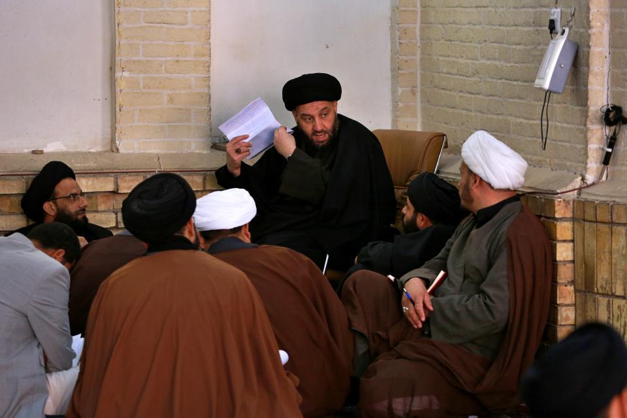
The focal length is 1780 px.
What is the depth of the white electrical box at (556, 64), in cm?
903.7
